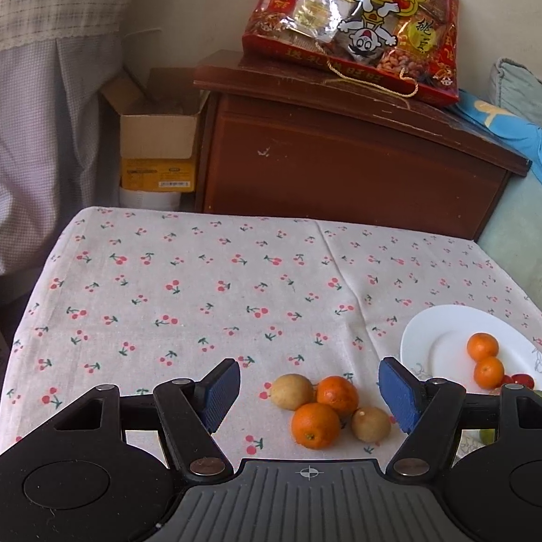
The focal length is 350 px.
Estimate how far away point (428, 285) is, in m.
0.39
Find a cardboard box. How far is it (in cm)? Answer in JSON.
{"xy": [161, 117], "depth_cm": 44.1}
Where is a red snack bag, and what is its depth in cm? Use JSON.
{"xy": [375, 21], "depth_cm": 44.5}
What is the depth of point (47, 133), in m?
0.33
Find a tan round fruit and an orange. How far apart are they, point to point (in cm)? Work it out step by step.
Tan round fruit: at (292, 391), depth ~ 21.9 cm
Orange: at (316, 424), depth ~ 20.1 cm
Offset across the image ~ 2.2 cm
Depth offset = 21.9 - 20.1 = 1.8 cm
Distance = sqrt(offset across the image**2 + depth offset**2) = sqrt(2.2**2 + 1.8**2) = 2.8 cm
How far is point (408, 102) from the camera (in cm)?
46.0
